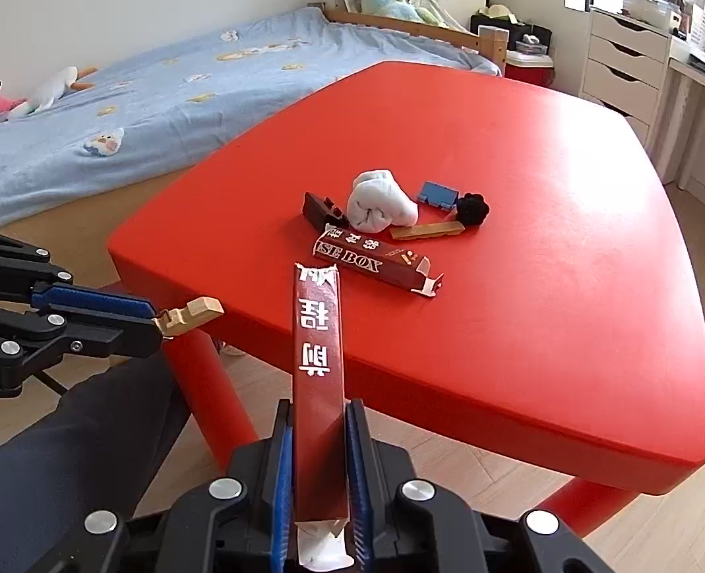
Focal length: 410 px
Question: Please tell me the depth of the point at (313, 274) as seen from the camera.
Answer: Close to 138 millimetres.

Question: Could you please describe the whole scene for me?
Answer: A bright red table stands in a bedroom, with a few small items gathered on it, including a bundled white cloth and a blue object. Black gripper jaws in the foreground hold an item, and another black gripper is at the left. Behind the table are a bed with a light blue cover and a set of white drawers.

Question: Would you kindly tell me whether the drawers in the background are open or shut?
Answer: The drawers appear to be shut.

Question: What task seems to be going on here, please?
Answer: Picking up small items from a table

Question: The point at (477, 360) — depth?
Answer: Its depth is about 224 millimetres.

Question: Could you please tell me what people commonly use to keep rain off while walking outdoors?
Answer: An umbrella

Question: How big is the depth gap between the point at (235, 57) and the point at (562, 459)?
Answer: Looks like 1008 millimetres.

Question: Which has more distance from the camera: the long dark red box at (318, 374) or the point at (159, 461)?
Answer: Farther: the point at (159, 461)

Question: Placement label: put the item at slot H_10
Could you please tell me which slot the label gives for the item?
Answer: Slot H_10

